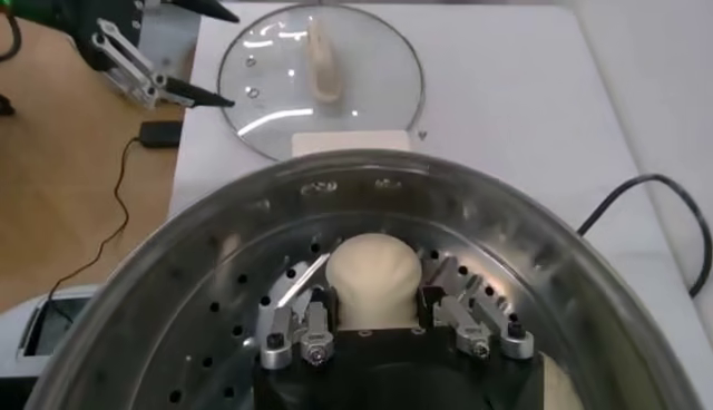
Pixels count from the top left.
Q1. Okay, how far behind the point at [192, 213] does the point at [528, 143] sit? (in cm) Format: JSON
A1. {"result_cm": 29.2}

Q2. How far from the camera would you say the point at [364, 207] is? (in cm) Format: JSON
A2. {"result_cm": 25.6}

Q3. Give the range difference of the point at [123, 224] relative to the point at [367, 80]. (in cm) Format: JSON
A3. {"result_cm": 68.0}

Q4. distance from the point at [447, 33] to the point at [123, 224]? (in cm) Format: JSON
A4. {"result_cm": 114.0}

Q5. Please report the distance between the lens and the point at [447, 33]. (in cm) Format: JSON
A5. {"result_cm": 55.4}

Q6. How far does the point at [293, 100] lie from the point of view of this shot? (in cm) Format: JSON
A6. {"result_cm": 48.5}

